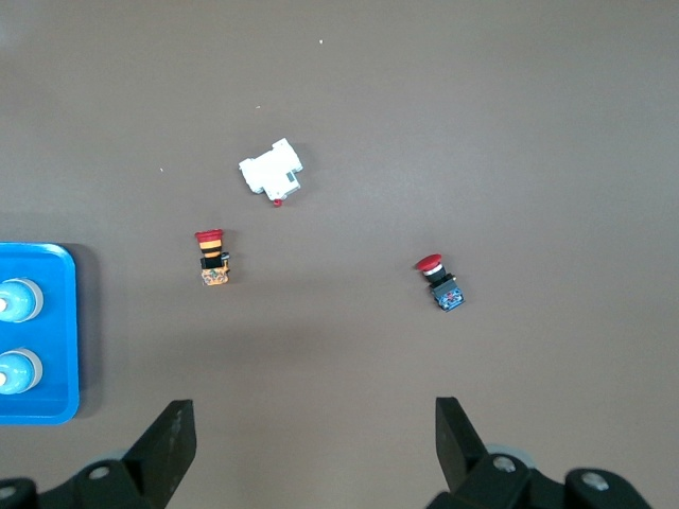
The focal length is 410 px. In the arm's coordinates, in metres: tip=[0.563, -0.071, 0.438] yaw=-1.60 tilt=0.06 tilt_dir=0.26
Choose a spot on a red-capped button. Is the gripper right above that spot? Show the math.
Red-capped button: at (432, 260)
Where the gripper would land: (336, 278)
Error right in the picture ~ 0.135 m
Error up in the picture ~ 0.028 m
Picture right, in the arm's axes = (cos(yaw), sin(yaw)) = (cos(-1.60), sin(-1.60)) = (-0.029, -1.000)
Picture up, in the arm's axes = (-sin(yaw), cos(yaw)) = (1.000, -0.029)
Move = error right * picture right + error up * picture up = 0.135 * (-0.029, -1.000) + 0.028 * (1.000, -0.029) = (0.024, -0.136) m
Goal = tip + move = (0.563, -0.071) + (0.024, -0.136) = (0.587, -0.207) m
Length of the move = sqrt(0.024**2 + (-0.136)**2) = 0.138 m
Lined up (within 0.02 m)? 0.138 >= 0.02, so no
